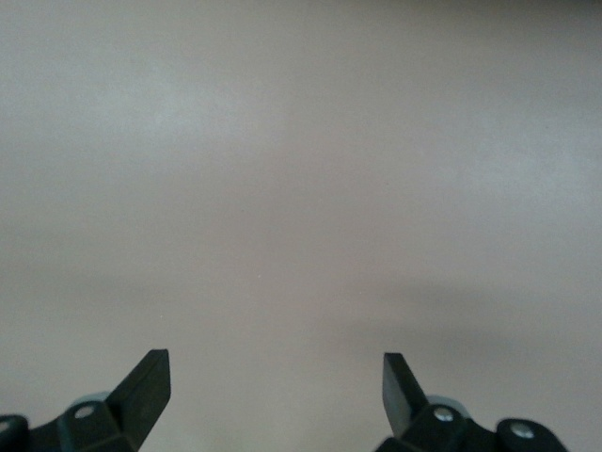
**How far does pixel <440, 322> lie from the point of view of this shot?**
56.6 centimeters

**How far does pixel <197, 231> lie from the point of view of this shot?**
55.4 centimeters

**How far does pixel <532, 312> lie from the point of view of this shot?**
56.2 centimeters

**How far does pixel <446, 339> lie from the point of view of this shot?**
56.9 centimeters

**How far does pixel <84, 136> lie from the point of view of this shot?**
53.7 centimeters

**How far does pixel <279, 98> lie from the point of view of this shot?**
52.7 centimeters

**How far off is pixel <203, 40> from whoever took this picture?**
51.8 centimeters

